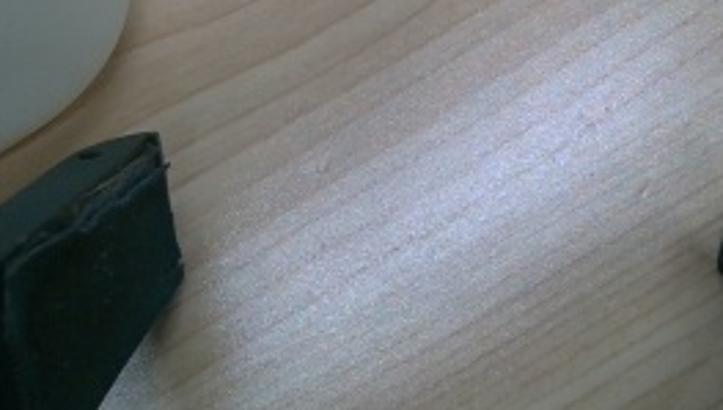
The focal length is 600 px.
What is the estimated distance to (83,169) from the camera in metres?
0.079

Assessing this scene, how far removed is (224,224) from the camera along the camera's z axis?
10.6 cm

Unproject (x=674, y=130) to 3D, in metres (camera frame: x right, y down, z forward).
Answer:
(0.058, -0.014, 0.106)

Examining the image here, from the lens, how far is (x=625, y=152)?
0.344ft

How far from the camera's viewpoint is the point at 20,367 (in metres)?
0.062

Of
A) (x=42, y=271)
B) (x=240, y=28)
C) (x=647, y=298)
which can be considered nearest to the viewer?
(x=42, y=271)

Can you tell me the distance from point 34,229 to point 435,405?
62 mm

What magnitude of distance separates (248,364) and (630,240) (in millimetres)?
67

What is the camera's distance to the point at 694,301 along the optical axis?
0.316 feet

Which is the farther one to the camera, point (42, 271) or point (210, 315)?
point (210, 315)

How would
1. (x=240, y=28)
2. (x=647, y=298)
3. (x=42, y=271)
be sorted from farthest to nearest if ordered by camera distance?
1. (x=240, y=28)
2. (x=647, y=298)
3. (x=42, y=271)

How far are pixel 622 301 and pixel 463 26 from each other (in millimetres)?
60

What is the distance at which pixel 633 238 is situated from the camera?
100mm

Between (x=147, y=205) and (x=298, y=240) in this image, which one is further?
(x=298, y=240)

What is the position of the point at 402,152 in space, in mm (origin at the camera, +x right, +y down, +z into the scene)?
(8, -10, 108)

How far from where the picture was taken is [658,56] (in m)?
0.111

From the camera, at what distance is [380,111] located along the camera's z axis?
0.364 ft

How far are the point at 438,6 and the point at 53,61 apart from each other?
7.0cm

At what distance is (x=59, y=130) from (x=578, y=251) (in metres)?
0.096

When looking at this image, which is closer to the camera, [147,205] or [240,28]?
[147,205]

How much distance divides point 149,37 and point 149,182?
1.92 inches

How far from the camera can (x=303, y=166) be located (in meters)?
0.108

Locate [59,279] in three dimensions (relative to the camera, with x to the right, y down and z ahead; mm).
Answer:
(-32, 8, 67)
